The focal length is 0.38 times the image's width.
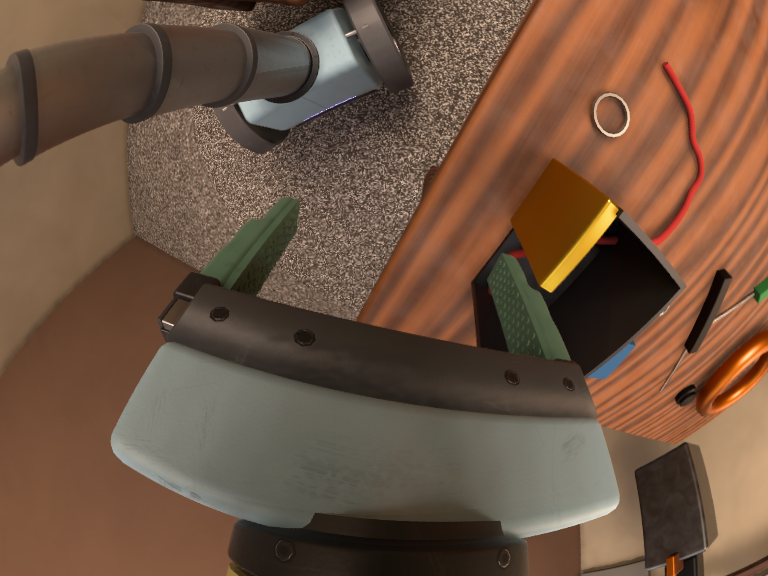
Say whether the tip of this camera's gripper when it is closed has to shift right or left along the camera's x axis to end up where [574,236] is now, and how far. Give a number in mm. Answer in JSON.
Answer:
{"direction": "right", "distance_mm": 124}

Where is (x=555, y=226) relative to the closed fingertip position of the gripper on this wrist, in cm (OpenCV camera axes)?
(12.6, -2.3, 4.6)

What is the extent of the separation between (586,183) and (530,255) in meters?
0.077

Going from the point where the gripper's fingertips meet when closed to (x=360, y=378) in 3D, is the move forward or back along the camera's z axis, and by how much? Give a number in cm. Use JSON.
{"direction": "back", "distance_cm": 9.5}

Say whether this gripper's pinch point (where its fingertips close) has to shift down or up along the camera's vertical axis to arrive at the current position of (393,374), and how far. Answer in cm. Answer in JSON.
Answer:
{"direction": "down", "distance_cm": 4.3}

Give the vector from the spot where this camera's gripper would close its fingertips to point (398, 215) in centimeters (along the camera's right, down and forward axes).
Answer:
(5.0, -26.8, 99.4)

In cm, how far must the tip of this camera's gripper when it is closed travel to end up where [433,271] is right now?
20.8

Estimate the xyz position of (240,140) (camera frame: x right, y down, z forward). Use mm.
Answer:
(-430, -442, 716)

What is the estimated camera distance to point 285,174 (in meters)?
1.104

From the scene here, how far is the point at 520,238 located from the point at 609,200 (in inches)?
4.17

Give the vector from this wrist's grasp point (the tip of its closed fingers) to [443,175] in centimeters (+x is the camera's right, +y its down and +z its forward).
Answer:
(5.3, -9.1, 12.8)

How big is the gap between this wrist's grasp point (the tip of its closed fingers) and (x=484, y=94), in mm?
196

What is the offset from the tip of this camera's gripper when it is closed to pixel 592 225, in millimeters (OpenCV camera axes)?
(131, -17, 6)

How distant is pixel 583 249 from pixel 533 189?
112 millimetres

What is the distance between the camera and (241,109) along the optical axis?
0.617 metres

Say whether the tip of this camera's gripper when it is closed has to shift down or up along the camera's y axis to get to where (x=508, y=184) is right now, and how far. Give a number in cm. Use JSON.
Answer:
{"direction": "up", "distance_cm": 8.2}

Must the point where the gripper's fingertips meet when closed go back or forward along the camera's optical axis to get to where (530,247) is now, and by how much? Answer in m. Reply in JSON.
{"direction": "forward", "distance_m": 0.073}

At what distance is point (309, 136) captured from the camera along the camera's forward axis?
3.250 ft

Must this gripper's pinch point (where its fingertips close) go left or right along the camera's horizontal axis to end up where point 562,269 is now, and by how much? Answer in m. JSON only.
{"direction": "right", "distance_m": 0.120}

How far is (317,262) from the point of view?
1361 millimetres
